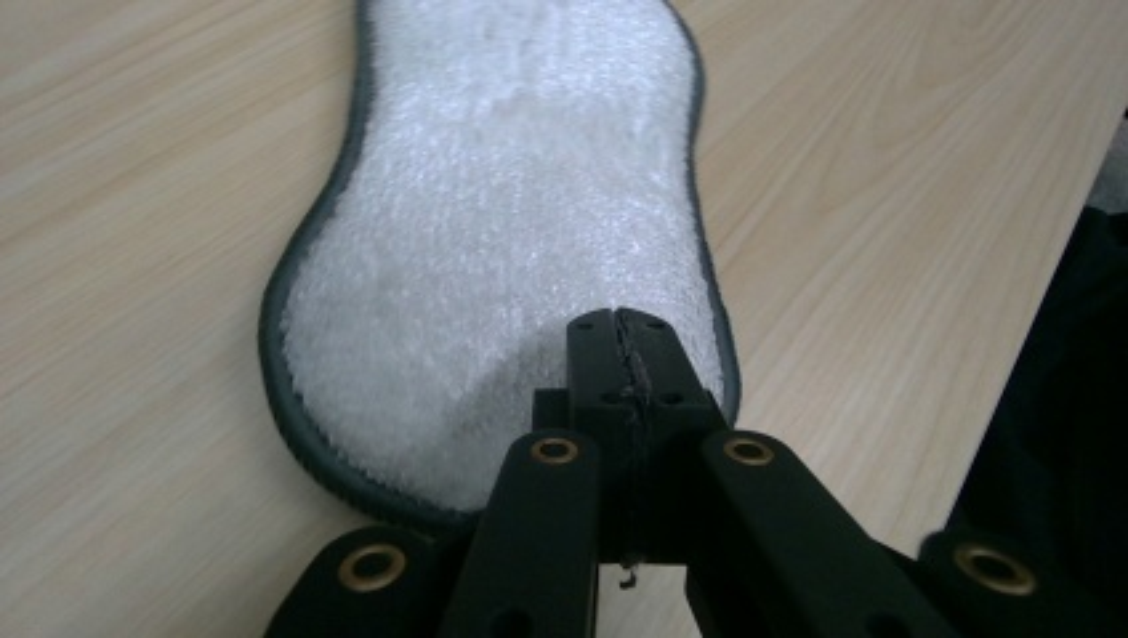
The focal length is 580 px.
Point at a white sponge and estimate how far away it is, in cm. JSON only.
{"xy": [514, 221], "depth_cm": 14.2}
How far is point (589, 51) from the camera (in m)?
0.167
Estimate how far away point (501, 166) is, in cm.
14.7
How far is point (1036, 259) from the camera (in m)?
0.187
